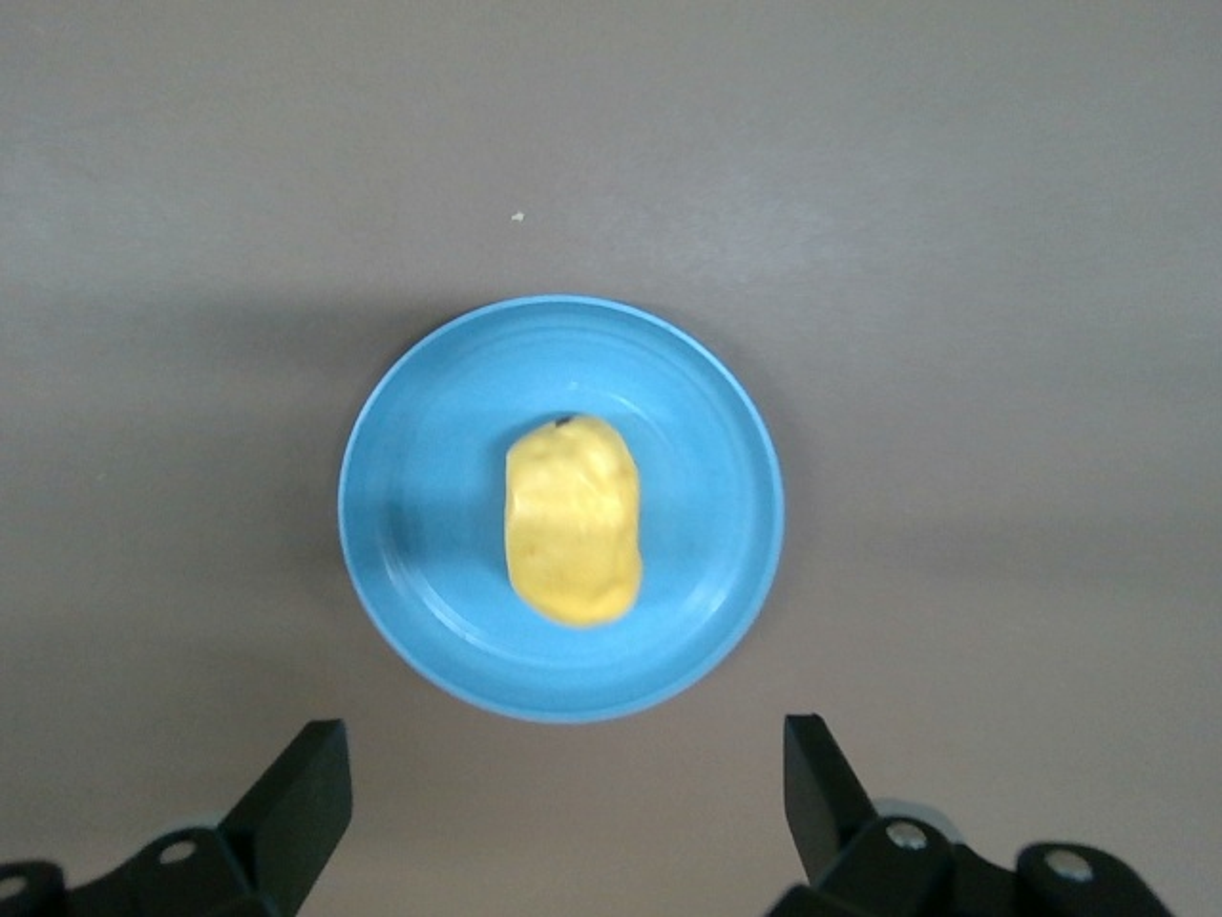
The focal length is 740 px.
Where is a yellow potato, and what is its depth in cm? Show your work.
Location: (569, 472)
Endpoints: (567, 419), (576, 625)
Size in pixels = sqrt((576 - 567)**2 + (625 - 419)**2) = 206 px
Actual size ~ 8.6 cm
Depth = focal length * actual size / size in pixels = 740 * 8.6 / 206 = 30.9 cm
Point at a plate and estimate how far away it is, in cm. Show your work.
Location: (516, 363)
Endpoints: (338, 509), (781, 509)
Size in pixels = 781 - 338 = 443 px
Actual size ~ 19.4 cm
Depth = focal length * actual size / size in pixels = 740 * 19.4 / 443 = 32.4 cm
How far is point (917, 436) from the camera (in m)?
0.341
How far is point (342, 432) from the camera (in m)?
0.338
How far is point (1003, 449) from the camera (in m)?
0.343
